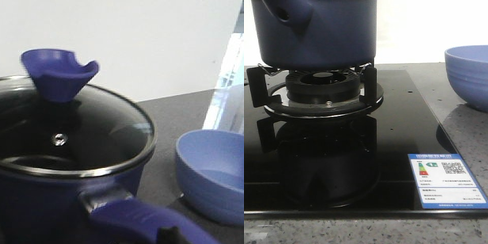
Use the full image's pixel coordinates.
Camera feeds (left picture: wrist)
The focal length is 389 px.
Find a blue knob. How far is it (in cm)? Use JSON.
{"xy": [59, 75], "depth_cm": 27.4}
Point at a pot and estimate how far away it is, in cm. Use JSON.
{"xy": [35, 214], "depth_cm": 25.7}
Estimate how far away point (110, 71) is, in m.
0.682
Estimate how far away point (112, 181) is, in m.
0.254
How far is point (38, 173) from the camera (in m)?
0.241
